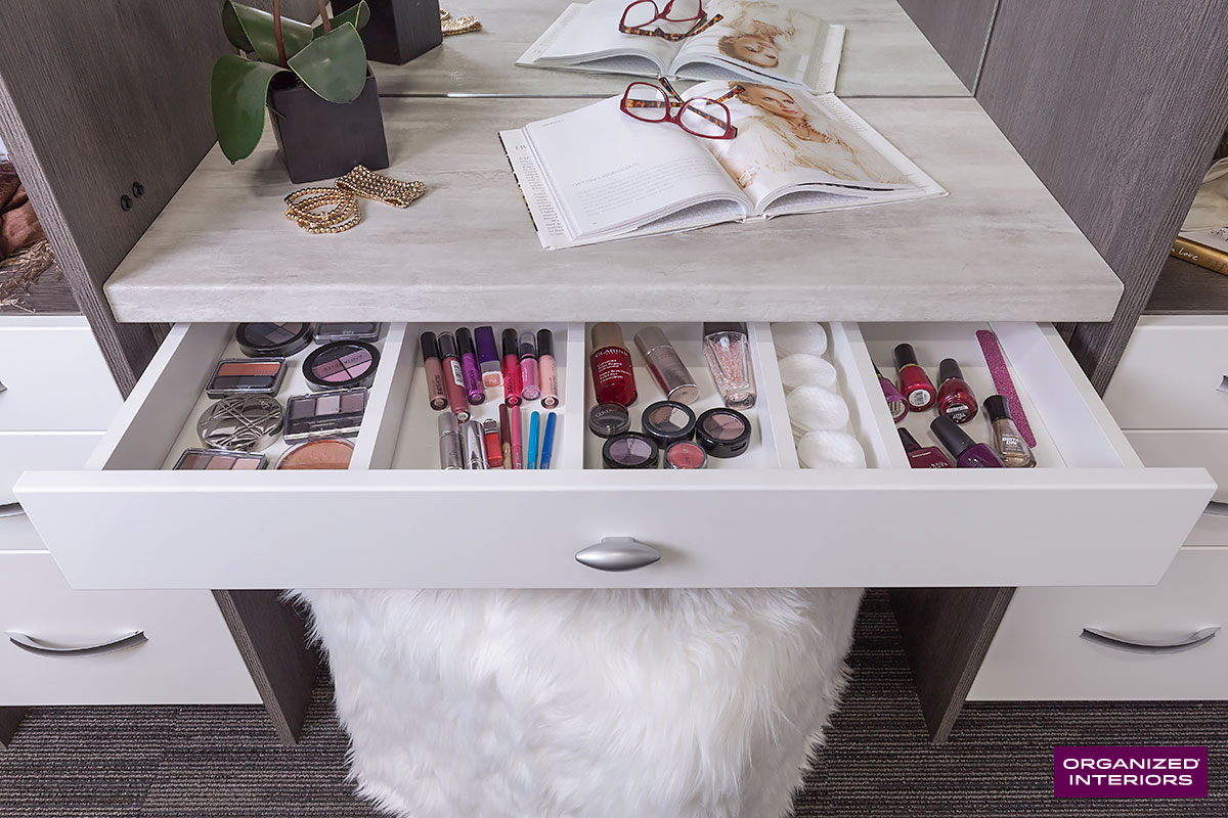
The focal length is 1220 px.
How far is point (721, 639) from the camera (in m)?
1.15
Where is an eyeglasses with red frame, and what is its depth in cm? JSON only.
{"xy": [688, 111], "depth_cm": 132.2}
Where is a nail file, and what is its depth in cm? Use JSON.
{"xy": [1005, 382], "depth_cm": 123.7}
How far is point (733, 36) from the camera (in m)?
1.45
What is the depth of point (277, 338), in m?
1.28
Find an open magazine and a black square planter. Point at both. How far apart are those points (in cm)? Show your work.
Open magazine: at (705, 173), depth ≈ 120.3 cm
Black square planter: at (325, 130), depth ≈ 123.6 cm
Gap in the image plane ≈ 38.5 cm
Depth gap = 123.6 − 120.3 = 3.3 cm
Straight-line distance = √(gap in the image plane² + depth gap²) = √(38.5² + 3.3²) = 38.6 cm
